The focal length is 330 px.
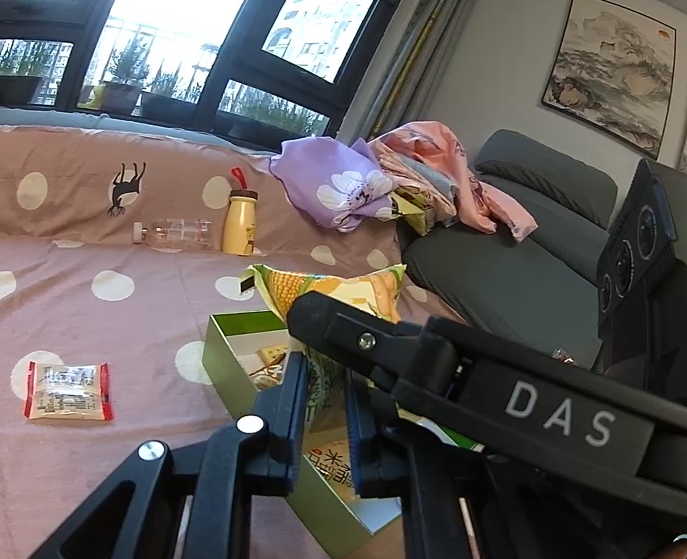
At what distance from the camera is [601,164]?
92.7 cm

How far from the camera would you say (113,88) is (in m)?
0.829

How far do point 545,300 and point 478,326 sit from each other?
209 mm

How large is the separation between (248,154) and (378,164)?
1.141 ft

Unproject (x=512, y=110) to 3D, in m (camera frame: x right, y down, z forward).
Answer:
(0.767, -0.761, 1.181)

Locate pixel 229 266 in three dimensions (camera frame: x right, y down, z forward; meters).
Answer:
(-0.209, -0.024, 0.571)

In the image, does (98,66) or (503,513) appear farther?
(98,66)

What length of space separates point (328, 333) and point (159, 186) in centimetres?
60.1

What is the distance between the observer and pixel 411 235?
1.031 metres

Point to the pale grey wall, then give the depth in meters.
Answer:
(507, 40), 1.137 meters

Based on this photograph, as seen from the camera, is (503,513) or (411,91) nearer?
(503,513)

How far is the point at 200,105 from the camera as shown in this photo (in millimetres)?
1041

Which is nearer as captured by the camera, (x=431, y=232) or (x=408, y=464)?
(x=408, y=464)

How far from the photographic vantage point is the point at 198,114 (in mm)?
1058

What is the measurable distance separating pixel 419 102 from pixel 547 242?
91.9cm

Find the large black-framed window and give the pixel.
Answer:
(163,29)

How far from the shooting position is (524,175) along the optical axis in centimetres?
97.0

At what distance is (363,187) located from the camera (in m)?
0.749

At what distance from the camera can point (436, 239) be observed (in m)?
0.979

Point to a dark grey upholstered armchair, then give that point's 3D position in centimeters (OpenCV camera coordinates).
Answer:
[518,252], at (51.5, -8.0, 85.9)
